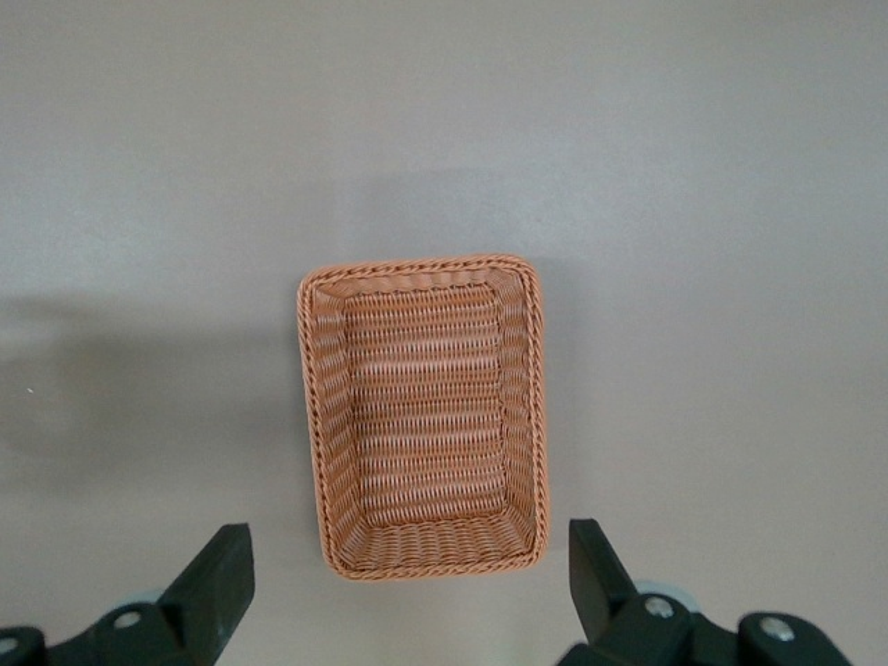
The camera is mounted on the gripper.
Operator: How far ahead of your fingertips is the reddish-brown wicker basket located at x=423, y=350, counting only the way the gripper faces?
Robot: 0.441 metres
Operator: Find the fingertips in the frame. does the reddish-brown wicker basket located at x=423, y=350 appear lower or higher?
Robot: higher
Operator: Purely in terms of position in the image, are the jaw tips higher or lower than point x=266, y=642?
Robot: higher
